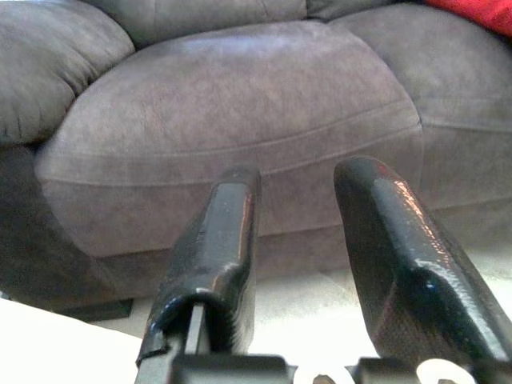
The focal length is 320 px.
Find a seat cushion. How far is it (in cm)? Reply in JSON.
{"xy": [285, 99], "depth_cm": 42.2}
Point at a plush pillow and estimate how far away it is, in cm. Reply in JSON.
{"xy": [493, 14], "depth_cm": 45.9}
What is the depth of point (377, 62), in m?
0.475
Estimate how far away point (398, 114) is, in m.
0.423
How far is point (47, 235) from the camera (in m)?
0.464
